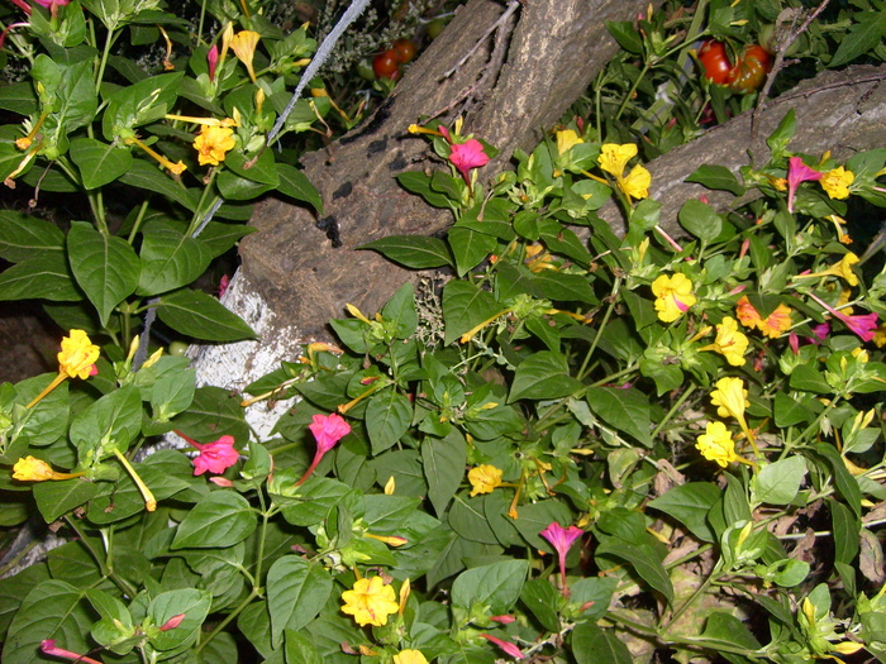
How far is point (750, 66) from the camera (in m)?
1.04
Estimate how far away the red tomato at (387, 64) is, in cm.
124.3
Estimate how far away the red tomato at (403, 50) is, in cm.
123.7
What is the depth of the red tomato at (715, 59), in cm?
105.4
